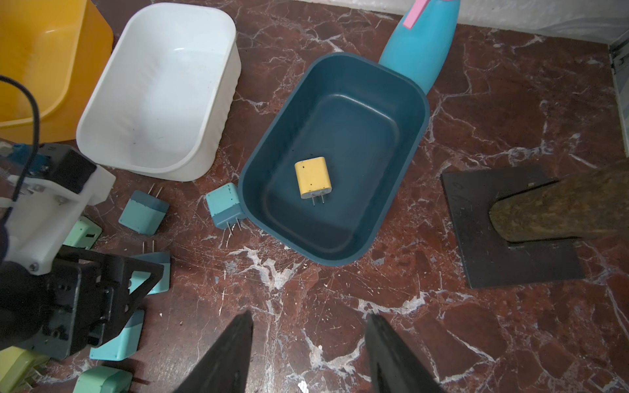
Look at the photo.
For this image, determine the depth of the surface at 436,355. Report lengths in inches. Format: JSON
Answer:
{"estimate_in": 10.3}
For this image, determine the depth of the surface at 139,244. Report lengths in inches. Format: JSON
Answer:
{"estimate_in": 12.0}
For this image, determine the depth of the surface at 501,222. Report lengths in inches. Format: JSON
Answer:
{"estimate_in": 10.9}
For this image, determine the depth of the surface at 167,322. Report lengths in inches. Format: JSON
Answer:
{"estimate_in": 10.9}
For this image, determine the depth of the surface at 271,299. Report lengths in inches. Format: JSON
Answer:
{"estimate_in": 11.1}
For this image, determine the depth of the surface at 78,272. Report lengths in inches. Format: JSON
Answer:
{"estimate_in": 6.5}
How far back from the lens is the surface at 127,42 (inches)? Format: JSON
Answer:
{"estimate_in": 12.5}
